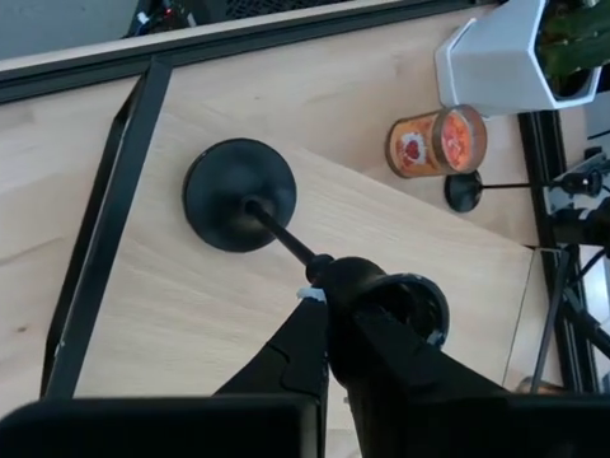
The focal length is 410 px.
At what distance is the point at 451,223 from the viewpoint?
0.374 metres

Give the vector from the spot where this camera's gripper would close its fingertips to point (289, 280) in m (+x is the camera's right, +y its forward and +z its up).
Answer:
(-0.017, 0.184, -0.017)

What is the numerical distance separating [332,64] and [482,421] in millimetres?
476

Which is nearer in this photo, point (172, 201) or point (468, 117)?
point (172, 201)

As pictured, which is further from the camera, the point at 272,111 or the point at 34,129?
the point at 272,111

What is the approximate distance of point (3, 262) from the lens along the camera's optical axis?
12.69 inches

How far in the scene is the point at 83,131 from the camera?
1.140 ft

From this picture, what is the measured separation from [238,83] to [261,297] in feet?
0.784

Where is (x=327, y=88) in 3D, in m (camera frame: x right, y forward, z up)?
(0.025, 0.468, 0.159)

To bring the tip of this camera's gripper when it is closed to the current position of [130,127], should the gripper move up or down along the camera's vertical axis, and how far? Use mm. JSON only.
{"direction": "up", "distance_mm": 72}

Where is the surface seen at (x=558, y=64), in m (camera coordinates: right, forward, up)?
(0.277, 0.459, 0.180)

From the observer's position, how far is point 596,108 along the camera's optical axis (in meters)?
0.795

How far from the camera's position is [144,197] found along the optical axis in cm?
23.7

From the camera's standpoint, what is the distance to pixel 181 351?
0.256 meters

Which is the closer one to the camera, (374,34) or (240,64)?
(240,64)

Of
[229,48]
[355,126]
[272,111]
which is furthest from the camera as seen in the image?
[355,126]

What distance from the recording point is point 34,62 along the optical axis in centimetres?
31.6

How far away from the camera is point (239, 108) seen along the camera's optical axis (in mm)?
419

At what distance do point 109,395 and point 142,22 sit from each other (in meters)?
0.884

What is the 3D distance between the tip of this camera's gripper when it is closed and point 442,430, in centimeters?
6.3

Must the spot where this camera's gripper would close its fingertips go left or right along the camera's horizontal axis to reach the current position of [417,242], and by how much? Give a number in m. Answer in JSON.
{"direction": "right", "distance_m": 0.090}

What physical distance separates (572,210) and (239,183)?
633 millimetres

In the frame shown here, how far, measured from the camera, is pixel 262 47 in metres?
0.421

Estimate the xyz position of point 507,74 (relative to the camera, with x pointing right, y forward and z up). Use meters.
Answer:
(0.226, 0.468, 0.173)

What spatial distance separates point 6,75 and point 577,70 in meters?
0.547

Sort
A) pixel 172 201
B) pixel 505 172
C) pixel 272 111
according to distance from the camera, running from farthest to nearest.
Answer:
pixel 505 172 > pixel 272 111 > pixel 172 201

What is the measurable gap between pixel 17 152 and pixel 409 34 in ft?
1.495
